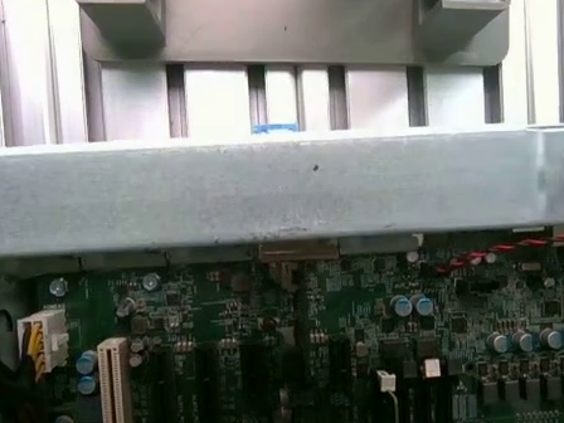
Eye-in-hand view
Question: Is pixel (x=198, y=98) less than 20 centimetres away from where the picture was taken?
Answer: No.

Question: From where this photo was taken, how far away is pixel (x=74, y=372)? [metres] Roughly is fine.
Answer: That's 0.22 metres.

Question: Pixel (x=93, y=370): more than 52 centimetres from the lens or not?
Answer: No.

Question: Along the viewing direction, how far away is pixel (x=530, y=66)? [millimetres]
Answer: Roughly 257 millimetres from the viewpoint.

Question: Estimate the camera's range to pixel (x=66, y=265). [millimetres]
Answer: It's about 118 millimetres away.

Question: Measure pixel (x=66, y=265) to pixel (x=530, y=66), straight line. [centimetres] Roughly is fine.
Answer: Around 24 centimetres, point to point.

